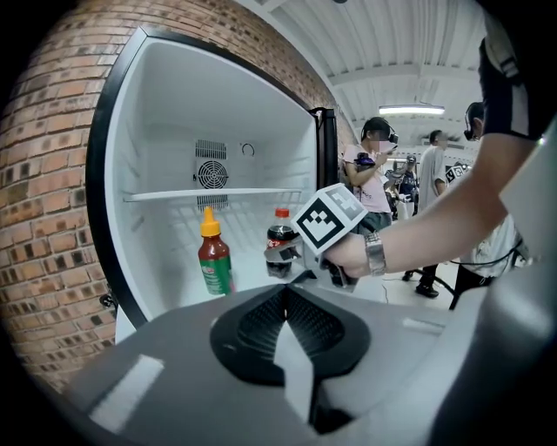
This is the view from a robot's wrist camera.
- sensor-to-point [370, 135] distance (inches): 31.8
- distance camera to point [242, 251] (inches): 16.7
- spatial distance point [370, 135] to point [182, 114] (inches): 46.6
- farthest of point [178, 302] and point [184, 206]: point [184, 206]
